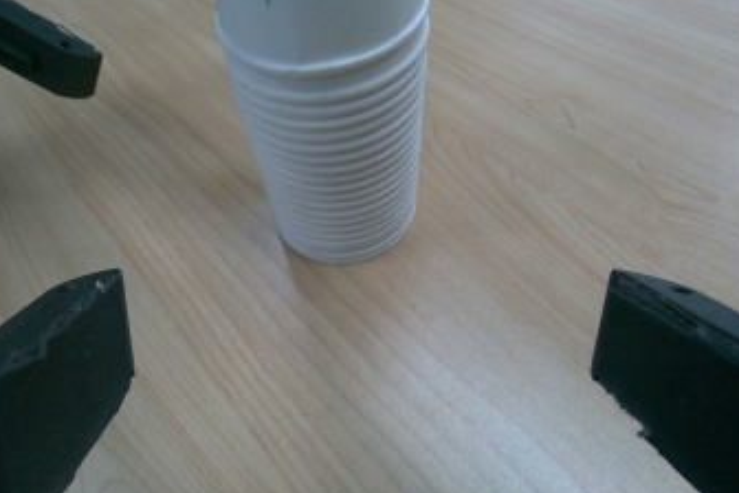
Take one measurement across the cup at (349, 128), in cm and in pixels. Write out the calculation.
True size ≈ 6.5 cm
Edges: (247, 128), (421, 128)
Apparent size = 421 − 247 = 174 px
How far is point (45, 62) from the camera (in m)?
0.167
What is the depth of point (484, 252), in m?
0.223
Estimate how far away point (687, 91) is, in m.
0.262
